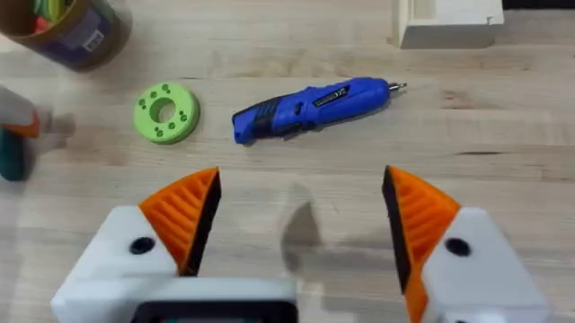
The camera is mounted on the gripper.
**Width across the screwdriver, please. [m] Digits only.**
0.052

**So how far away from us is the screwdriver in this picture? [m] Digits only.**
0.403

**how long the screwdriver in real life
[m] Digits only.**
0.231

